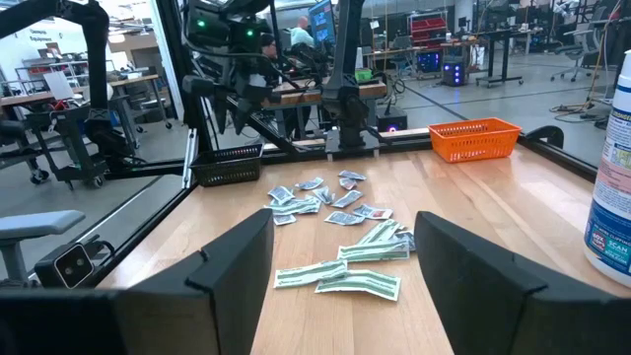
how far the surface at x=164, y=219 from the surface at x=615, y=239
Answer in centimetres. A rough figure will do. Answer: about 61 centimetres
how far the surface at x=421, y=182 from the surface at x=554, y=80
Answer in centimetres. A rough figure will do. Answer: about 436 centimetres
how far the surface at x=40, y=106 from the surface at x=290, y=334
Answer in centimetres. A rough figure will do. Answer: about 368 centimetres
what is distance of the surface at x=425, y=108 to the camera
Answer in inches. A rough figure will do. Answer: about 131 inches
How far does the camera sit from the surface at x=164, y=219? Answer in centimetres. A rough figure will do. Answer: about 57 centimetres
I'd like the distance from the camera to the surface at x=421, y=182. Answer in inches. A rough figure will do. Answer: about 22 inches
